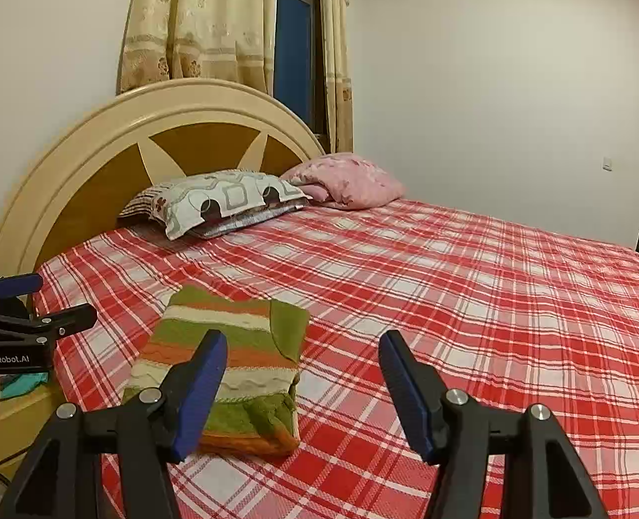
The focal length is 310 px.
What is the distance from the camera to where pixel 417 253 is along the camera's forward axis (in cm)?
81.5

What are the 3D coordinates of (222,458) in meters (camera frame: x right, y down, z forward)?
(-0.096, 0.207, 0.255)

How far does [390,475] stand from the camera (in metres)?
0.240

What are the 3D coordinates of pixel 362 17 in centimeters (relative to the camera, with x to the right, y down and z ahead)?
(36.2, -185.1, 179.3)

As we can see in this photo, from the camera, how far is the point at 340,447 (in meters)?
0.275

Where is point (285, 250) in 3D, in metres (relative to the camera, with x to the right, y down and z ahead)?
(-0.086, -0.023, 0.783)

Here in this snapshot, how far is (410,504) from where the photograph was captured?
20.6 cm

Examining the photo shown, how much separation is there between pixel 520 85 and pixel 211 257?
2224mm

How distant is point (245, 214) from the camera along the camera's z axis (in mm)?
959

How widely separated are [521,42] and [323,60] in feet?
4.846

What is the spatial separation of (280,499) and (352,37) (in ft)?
8.147

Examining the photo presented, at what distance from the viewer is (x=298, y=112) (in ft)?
5.478

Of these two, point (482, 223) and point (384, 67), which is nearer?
point (482, 223)

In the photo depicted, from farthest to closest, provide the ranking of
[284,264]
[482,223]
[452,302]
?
1. [482,223]
2. [284,264]
3. [452,302]

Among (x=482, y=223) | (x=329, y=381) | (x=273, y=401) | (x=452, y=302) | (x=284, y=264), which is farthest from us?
(x=482, y=223)

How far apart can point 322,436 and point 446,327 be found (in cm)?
31.3

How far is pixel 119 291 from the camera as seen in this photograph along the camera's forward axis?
1.748 feet

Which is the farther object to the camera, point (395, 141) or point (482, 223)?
point (395, 141)

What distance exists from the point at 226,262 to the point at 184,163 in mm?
573

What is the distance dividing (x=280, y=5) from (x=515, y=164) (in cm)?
182.7

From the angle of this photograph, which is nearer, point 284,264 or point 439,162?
point 284,264

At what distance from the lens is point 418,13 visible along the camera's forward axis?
1625 millimetres

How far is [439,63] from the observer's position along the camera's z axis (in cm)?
172.5
